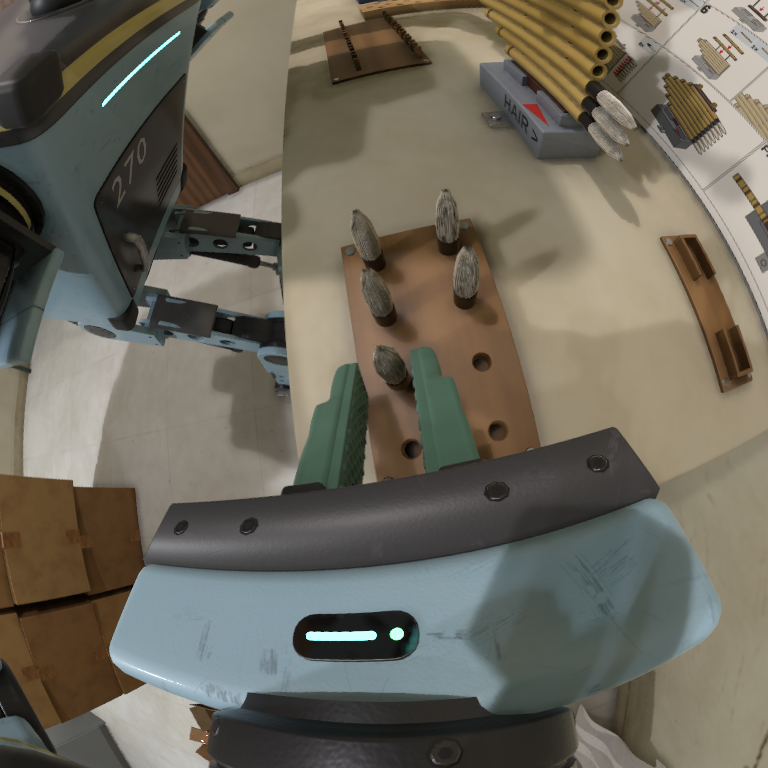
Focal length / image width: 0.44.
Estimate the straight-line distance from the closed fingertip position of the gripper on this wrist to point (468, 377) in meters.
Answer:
0.043

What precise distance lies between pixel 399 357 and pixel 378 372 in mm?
12

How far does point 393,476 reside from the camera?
6.43 inches

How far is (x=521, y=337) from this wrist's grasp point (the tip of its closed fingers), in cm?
8.4

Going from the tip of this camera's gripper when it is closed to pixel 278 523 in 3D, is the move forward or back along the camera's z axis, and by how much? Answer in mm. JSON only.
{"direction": "back", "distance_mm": 90}

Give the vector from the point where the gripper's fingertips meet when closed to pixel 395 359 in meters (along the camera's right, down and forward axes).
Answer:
(0.003, -0.005, -0.018)

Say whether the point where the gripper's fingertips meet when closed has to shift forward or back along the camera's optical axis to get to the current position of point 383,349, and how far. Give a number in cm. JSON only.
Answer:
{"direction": "back", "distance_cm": 2.6}

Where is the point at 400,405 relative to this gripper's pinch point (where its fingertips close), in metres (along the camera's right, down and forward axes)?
(0.006, 0.015, 0.018)

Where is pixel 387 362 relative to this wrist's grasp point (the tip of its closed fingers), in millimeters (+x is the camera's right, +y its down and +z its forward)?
(-1, -4, -20)

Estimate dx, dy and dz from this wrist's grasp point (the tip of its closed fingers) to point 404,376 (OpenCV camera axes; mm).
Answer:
(7, 1, 5)

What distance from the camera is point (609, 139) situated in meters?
0.143

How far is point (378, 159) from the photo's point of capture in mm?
233

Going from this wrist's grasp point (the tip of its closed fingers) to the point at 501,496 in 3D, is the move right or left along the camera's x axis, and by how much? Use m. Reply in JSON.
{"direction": "right", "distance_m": 0.019}

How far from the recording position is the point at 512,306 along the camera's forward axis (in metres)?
0.186

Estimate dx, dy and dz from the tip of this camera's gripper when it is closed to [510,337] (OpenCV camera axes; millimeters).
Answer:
(64, -20, 15)

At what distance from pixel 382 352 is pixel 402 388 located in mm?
44

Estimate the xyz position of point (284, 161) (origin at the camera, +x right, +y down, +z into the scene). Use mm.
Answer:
(-91, -204, 255)

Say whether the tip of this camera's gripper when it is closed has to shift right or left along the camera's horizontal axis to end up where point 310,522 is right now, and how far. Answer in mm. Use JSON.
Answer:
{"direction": "left", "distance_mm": 16}

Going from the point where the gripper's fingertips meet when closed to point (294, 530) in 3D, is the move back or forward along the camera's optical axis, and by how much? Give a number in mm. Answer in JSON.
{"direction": "back", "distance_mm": 92}
